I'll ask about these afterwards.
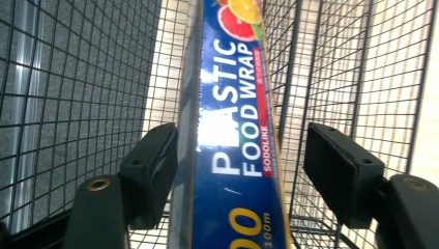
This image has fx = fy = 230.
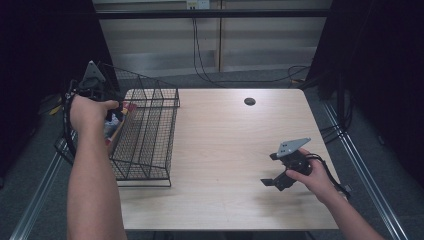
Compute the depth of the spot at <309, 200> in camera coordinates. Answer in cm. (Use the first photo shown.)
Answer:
30.9 centimeters, roughly.
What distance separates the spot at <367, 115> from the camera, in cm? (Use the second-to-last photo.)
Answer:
It's roughly 28.1 centimeters from the lens.
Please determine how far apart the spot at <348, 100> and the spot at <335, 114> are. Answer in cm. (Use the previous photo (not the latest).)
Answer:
About 2.4 centimeters, straight-line.
